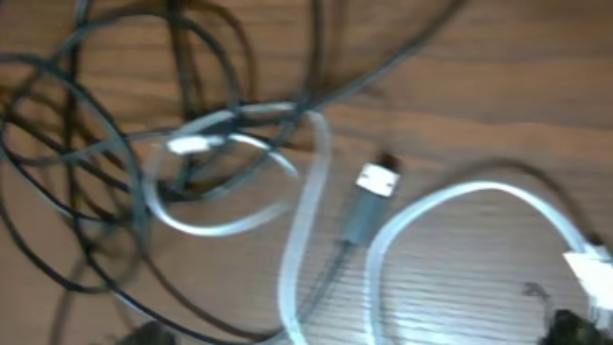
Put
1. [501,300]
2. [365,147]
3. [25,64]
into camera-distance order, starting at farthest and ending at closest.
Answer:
[25,64] → [365,147] → [501,300]

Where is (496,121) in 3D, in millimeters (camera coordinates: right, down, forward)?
(82, -22, 223)

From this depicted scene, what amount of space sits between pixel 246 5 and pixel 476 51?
0.117 metres

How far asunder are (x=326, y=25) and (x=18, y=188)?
23.0cm

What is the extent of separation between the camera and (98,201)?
32.2 centimetres

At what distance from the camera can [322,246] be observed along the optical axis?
26.3 cm

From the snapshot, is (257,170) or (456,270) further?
(257,170)

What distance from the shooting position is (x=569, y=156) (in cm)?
21.1

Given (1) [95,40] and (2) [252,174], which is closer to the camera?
(2) [252,174]

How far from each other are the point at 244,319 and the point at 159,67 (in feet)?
0.470

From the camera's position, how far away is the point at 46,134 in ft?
1.100

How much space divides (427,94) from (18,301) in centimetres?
29.9

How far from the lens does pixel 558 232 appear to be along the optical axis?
0.216 metres

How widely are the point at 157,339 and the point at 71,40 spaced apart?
275mm

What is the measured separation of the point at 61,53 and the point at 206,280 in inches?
6.30

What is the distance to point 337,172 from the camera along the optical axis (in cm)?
25.6

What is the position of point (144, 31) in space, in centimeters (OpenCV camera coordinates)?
(-8.7, -7.7, 29.7)

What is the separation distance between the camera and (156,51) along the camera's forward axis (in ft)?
0.966

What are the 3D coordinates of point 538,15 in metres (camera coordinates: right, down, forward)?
(0.096, -0.065, 0.212)

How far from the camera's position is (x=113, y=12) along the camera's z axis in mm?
304

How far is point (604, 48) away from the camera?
20.2 centimetres

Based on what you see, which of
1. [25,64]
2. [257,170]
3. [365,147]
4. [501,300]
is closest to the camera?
[501,300]

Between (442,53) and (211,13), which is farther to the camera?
(211,13)
